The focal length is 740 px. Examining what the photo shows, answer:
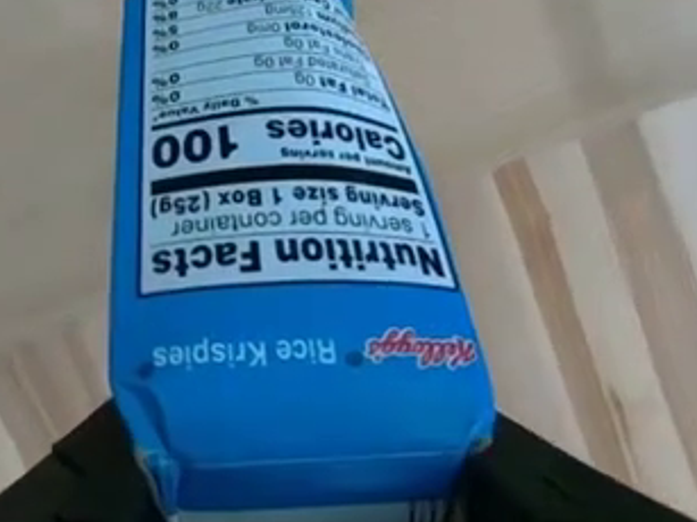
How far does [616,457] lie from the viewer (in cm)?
39.5

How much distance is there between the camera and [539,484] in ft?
0.233

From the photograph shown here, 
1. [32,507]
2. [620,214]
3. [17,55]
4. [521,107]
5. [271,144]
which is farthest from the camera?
[620,214]

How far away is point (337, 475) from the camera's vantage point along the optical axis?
0.072 m

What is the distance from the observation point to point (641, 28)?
21.6 cm

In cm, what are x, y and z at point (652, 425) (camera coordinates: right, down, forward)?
(14.8, 8.2, 39.5)

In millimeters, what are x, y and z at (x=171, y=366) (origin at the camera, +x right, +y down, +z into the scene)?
(-18, 11, 72)

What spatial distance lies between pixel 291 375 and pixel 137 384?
0.015 metres

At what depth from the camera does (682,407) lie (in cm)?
39.7

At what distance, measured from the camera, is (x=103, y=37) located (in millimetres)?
192

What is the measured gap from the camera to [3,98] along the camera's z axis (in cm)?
19.0

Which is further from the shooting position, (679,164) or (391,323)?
(679,164)

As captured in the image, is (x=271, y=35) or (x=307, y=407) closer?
(x=307, y=407)

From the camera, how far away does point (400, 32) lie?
8.09 inches

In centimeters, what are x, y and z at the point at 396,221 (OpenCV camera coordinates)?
(0.5, -0.5, 8.7)

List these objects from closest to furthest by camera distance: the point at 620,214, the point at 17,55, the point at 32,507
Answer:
the point at 32,507
the point at 17,55
the point at 620,214

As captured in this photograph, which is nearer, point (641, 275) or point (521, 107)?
point (521, 107)

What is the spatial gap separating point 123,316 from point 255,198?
0.020 m

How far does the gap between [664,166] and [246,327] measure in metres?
0.348

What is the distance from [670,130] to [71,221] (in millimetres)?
295

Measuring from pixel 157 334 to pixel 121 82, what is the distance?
0.039m

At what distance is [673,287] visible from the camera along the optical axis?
1.273 feet
